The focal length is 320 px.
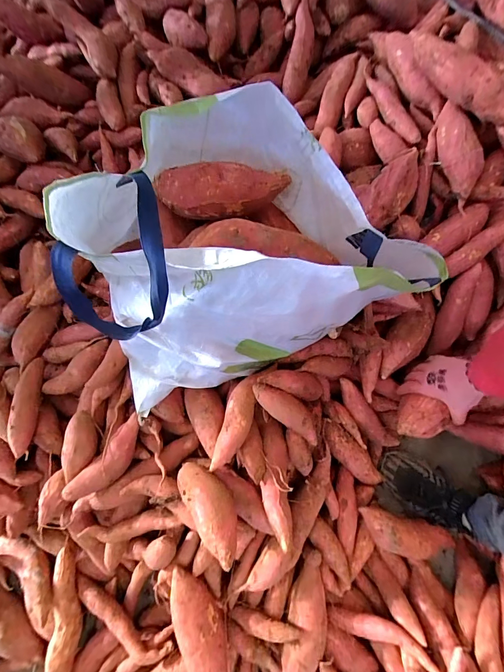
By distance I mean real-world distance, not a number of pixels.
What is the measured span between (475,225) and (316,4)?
2.059ft

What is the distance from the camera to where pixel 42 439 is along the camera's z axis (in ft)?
1.861

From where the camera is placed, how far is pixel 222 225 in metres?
0.382

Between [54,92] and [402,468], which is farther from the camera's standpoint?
[54,92]

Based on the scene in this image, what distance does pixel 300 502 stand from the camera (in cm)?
53.9

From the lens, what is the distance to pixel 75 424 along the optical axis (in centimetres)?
51.5

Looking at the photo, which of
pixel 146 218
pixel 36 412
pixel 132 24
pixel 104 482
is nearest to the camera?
pixel 146 218

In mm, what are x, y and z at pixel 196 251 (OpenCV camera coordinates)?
(-59, -91, 349)

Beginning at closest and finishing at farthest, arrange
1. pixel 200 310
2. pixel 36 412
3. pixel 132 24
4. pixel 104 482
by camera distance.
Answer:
1. pixel 200 310
2. pixel 104 482
3. pixel 36 412
4. pixel 132 24

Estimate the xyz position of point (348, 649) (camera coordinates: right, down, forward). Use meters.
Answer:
(0.158, 0.514, 0.533)

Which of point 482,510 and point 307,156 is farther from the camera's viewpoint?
point 482,510

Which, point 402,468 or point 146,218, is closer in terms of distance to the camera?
point 146,218

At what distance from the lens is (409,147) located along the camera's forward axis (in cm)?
60.6

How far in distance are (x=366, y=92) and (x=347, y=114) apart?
5.5cm

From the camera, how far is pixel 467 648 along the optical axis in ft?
1.666

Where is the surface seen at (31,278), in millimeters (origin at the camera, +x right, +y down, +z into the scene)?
(-474, -123, 698)

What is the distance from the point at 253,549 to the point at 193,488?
16.9cm

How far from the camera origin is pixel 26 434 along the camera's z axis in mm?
538

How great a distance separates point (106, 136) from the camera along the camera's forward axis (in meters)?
0.749

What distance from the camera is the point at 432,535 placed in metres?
0.598

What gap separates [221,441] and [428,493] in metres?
0.417

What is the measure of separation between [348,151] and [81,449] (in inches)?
29.14

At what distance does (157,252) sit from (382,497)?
2.108ft
